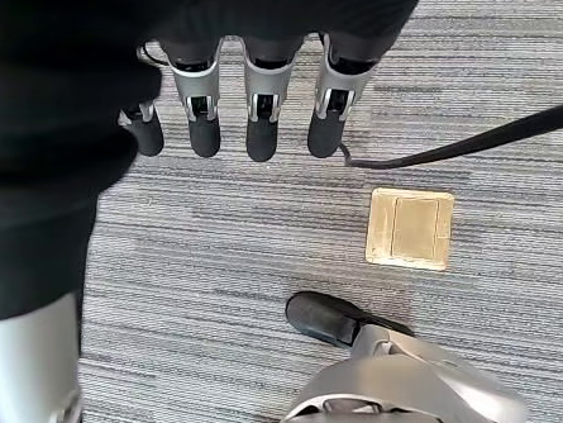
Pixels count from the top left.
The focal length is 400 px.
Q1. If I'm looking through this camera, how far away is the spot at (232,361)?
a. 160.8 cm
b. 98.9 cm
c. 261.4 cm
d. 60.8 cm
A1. d. 60.8 cm

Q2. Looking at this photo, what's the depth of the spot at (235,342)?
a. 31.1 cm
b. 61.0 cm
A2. b. 61.0 cm

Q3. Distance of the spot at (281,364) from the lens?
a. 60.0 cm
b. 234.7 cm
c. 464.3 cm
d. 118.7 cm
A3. a. 60.0 cm

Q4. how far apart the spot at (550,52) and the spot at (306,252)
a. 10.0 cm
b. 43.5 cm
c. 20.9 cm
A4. b. 43.5 cm

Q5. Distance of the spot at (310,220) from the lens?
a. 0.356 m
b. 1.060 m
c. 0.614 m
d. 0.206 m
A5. c. 0.614 m

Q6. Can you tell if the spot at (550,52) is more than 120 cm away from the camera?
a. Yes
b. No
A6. b. No

